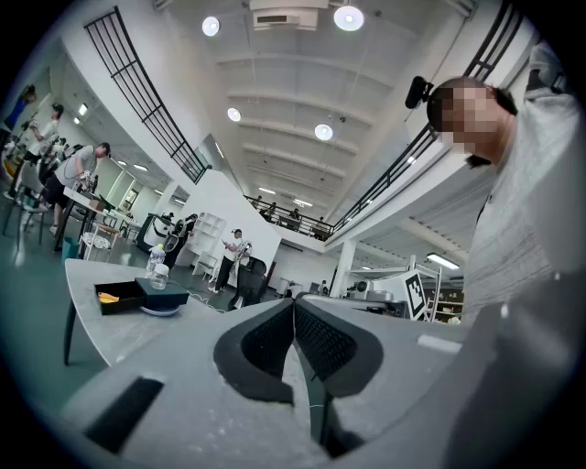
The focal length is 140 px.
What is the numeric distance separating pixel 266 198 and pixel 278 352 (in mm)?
7582

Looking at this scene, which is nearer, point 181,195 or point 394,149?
point 394,149

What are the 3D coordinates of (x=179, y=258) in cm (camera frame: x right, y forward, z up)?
(-334.9, 338.7, -88.4)

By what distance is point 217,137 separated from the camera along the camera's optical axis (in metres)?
4.578

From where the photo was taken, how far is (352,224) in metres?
3.067

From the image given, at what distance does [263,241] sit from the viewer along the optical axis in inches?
167.67

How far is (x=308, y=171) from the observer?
5.909m

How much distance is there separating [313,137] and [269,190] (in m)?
3.712

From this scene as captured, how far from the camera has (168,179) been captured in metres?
3.565

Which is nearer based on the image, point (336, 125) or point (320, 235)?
point (336, 125)

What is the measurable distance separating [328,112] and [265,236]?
14.292 feet

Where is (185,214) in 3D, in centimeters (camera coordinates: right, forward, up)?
(-371.9, 412.1, 50.0)

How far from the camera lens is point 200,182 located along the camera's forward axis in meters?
4.536

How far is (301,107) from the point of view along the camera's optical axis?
11.447 feet

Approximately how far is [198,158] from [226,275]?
4.456 meters

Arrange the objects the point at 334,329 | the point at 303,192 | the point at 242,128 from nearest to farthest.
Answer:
the point at 334,329
the point at 242,128
the point at 303,192

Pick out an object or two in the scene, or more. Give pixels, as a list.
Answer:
- screwdriver [109,297]

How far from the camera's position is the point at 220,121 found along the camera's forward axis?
13.745 ft
